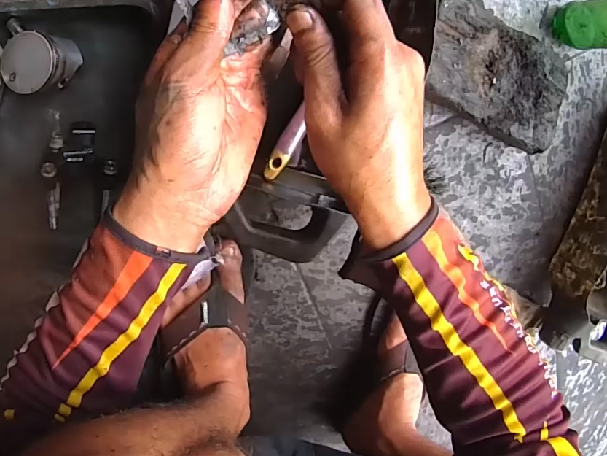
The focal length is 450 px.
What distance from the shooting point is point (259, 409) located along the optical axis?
54.4 cm

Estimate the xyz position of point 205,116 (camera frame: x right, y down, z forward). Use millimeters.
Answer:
(-44, -51, 197)

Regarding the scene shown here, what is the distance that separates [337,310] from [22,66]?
1.358 feet

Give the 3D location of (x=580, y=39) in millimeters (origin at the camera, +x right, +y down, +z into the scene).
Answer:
(317, -190, 396)

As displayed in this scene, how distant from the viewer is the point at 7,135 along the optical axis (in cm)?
39.9

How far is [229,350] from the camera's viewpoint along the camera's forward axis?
0.435m

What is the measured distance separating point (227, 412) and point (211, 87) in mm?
284

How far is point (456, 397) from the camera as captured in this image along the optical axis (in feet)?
0.914

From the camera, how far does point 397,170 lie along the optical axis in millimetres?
228

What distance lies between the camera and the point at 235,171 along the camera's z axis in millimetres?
237

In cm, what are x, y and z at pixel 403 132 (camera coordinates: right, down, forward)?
(5.2, -4.7, 22.1)

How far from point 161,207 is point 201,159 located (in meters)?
0.032

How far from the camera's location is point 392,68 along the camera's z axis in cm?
20.4

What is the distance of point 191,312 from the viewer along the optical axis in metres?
0.437

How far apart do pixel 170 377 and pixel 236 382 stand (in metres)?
0.096

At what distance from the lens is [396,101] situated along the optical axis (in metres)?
0.211
